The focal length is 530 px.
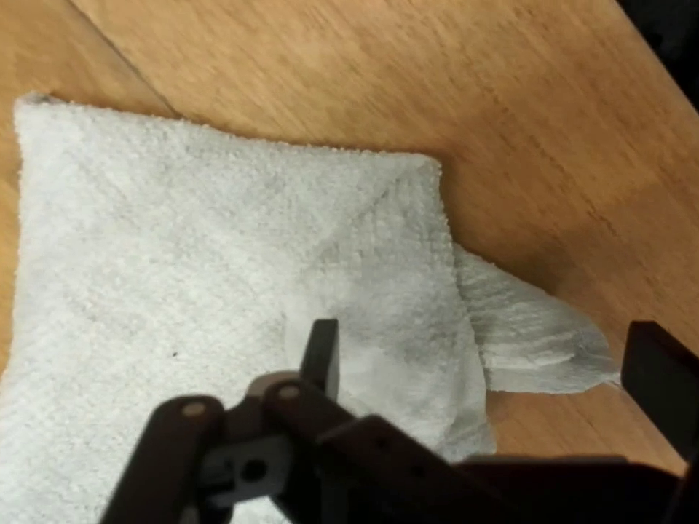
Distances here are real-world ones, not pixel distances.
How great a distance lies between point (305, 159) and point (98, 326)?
0.344ft

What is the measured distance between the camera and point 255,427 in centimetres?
11.2

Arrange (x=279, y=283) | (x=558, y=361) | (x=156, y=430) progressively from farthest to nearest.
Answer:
(x=279, y=283)
(x=558, y=361)
(x=156, y=430)

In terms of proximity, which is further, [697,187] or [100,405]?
[100,405]

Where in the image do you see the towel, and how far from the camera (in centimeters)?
(163,263), 20.9 centimeters

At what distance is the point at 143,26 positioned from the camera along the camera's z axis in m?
0.20

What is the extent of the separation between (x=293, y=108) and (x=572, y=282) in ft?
0.42

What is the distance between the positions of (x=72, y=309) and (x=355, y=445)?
161 mm

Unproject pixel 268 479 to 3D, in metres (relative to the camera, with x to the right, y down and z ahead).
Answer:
(-0.017, 0.046, 0.115)

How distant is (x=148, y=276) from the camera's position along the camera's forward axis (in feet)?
0.69

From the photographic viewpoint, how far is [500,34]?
187mm

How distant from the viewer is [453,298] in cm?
19.3

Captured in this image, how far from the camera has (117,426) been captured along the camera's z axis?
0.23 m

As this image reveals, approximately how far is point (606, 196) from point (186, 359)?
180mm

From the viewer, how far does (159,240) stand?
203 millimetres

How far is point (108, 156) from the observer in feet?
0.63

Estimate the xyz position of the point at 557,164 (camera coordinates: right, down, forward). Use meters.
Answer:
(0.079, -0.037, 0.198)

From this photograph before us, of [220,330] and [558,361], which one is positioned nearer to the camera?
[558,361]
